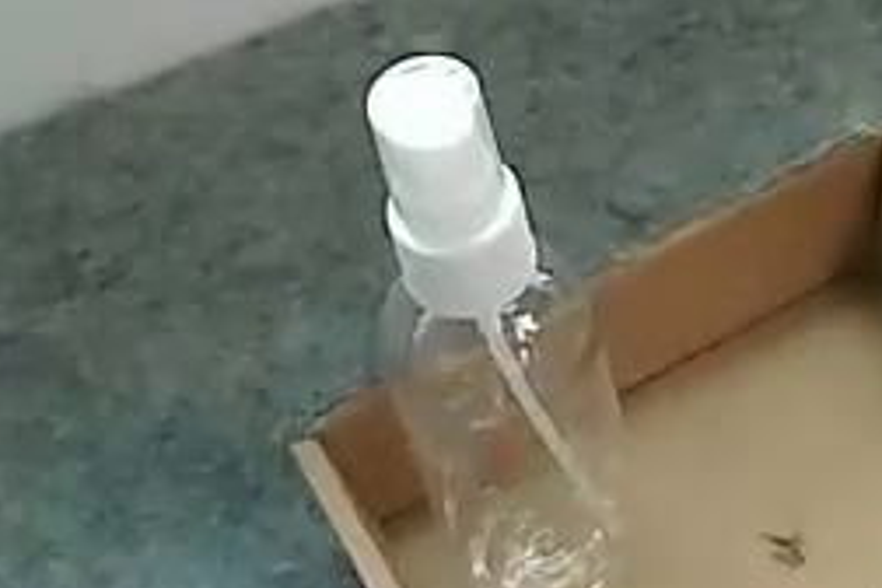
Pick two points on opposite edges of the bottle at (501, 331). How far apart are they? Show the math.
Real size ≈ 3.8 cm
Endpoints: (384, 363), (590, 308)
Apparent size = √((590 − 384)² + (363 − 308)²) = 213 px
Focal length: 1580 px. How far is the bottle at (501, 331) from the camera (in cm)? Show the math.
Depth = focal length × real size / apparent size = 1580 × 3.8 / 213 = 28.2 cm
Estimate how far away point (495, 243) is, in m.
0.251
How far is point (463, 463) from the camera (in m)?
0.292
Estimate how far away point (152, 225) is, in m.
0.428
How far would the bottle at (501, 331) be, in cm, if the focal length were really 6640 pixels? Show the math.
Depth = focal length × real size / apparent size = 6640 × 3.8 / 213 = 118.5 cm
